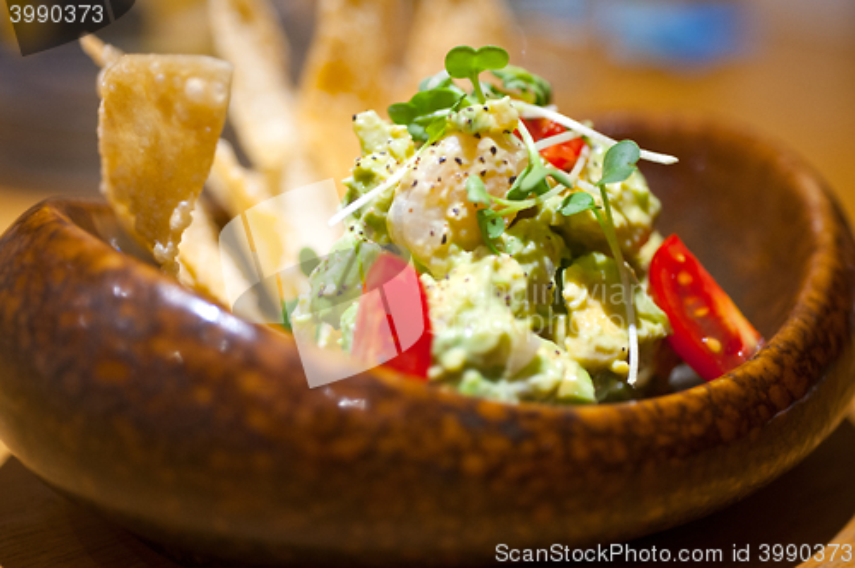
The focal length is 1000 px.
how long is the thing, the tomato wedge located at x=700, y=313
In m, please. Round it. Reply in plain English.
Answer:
Along its longest axis, the tomato wedge located at x=700, y=313 measures 0.03 m.
